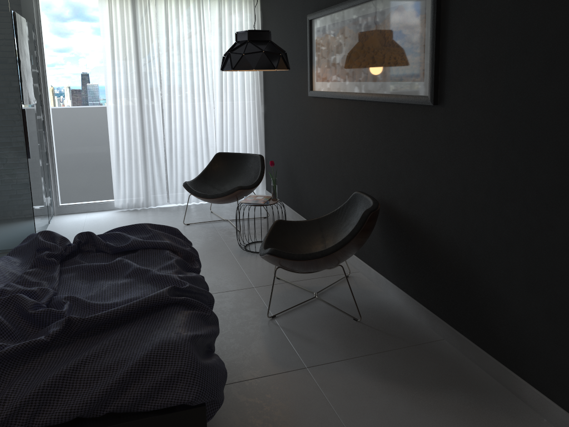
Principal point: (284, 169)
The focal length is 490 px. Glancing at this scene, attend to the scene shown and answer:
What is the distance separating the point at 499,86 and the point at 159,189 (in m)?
4.40

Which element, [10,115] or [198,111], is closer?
[10,115]

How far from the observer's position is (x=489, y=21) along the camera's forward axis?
2324mm

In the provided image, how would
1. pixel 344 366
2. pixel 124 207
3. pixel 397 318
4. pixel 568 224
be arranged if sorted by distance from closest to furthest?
pixel 568 224
pixel 344 366
pixel 397 318
pixel 124 207

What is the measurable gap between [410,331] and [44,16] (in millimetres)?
4875

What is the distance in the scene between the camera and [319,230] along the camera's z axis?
3.62 m

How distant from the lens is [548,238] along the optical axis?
6.85 ft

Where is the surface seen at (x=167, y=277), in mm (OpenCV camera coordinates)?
(-553, 511, 2322)

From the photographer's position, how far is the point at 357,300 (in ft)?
11.0

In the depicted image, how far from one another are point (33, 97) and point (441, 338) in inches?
167

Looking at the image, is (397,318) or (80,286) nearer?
(80,286)

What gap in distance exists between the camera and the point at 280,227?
362cm

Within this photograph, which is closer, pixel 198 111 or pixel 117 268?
pixel 117 268

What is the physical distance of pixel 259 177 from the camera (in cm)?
514

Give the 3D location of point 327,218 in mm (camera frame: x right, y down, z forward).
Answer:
(320, 365, 3652)

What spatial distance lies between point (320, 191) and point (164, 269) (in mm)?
2257

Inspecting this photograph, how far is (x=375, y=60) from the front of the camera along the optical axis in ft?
11.1

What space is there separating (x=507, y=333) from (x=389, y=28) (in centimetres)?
192

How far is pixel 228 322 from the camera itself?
3.07 m

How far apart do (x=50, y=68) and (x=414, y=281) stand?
4499mm

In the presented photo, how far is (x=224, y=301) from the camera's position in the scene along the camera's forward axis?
11.1ft

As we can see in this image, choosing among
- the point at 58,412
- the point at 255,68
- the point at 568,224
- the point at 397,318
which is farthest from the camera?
the point at 255,68

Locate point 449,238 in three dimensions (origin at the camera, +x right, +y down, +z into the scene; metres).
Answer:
(0.92, 0.39, 2.74)
